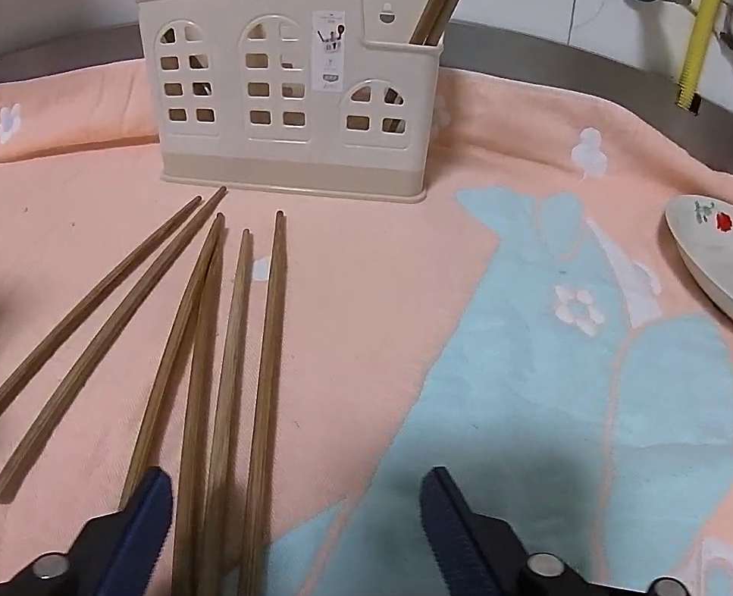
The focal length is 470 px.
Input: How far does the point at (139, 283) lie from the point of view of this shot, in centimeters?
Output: 21.9 cm
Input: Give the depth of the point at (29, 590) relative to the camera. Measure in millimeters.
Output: 50 mm
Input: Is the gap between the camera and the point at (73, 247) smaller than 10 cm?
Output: No
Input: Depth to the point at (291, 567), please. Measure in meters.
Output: 0.126 m
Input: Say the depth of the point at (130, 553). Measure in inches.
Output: 2.8 in
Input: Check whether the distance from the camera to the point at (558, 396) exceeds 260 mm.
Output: No
